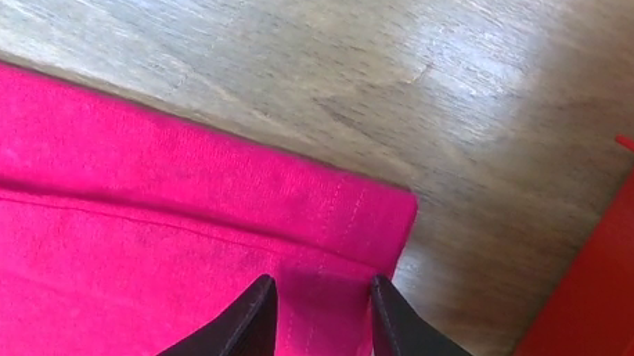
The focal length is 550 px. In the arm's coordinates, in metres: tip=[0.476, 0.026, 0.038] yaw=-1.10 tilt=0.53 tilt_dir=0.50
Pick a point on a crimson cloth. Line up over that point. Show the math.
Crimson cloth: at (79, 226)
Where the gripper would land: (323, 262)
Offset right in the image: about -0.072 m
Offset up in the image: about 0.012 m
Image right, in the arm's axes = (cos(yaw), sin(yaw)) = (cos(-1.10), sin(-1.10)) = (0.454, -0.891)
Image up, in the arm's axes = (-sin(yaw), cos(yaw)) = (0.891, 0.454)
Move = offset right * image right + offset up * image up = -0.072 * (0.454, -0.891) + 0.012 * (0.891, 0.454) = (-0.022, 0.070) m
Goal = tip + move = (0.476, 0.026) + (-0.022, 0.070) = (0.454, 0.096) m
Distance to move = sqrt((-0.022)^2 + 0.070^2) = 0.073 m
Already lined up (within 0.02 m)? 0.073 >= 0.02, so no
